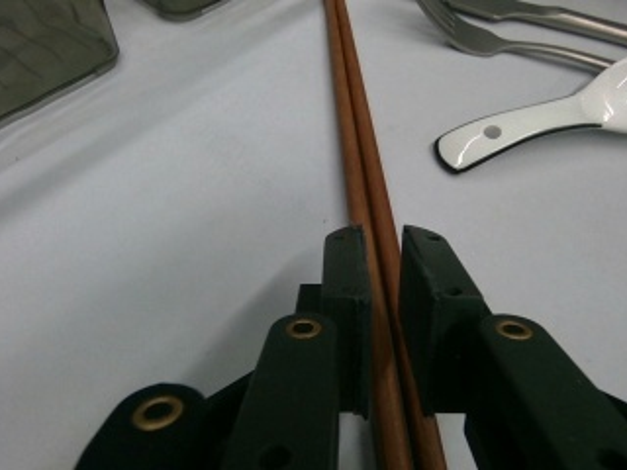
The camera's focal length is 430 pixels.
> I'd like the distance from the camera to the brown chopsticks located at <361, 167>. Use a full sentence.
Relative to the camera, the brown chopsticks located at <361, 167> sit at a depth of 5.7 in.
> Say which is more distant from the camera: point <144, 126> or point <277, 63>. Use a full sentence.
Of point <144, 126> and point <277, 63>, the one with the larger depth is point <277, 63>.
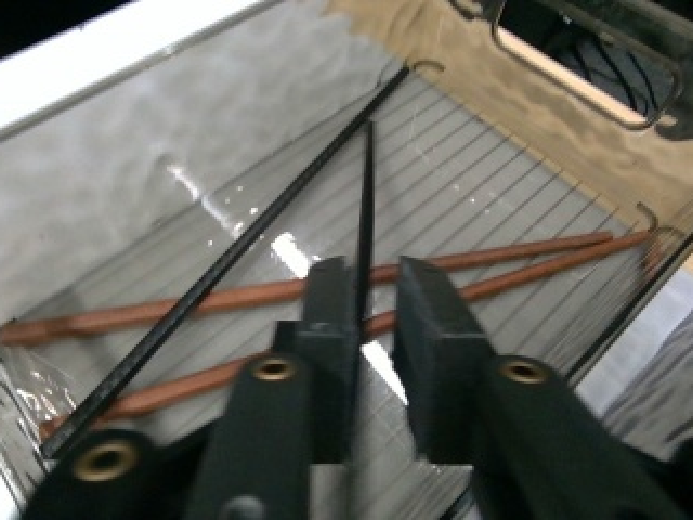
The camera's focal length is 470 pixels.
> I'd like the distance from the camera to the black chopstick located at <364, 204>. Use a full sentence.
Relative to the camera, the black chopstick located at <364, 204> sits at a depth of 8.3 in.
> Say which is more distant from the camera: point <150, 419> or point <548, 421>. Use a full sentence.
Of point <150, 419> and point <548, 421>, the one with the larger depth is point <150, 419>.
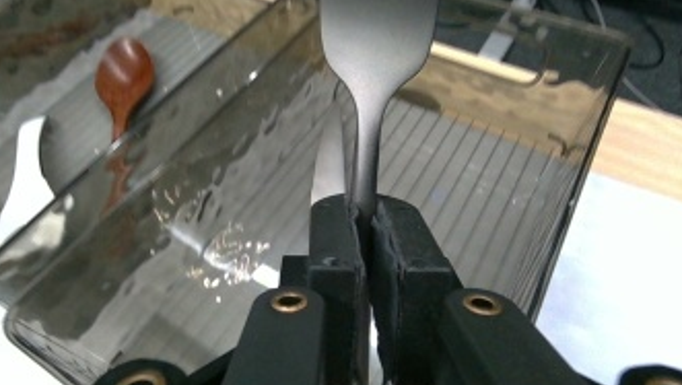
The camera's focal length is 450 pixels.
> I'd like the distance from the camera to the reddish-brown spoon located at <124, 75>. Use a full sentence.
Relative to the camera, the reddish-brown spoon located at <124, 75> sits at a depth of 12.0 in.
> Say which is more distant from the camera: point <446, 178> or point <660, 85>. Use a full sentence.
Of point <446, 178> and point <660, 85>, the one with the larger depth is point <660, 85>.
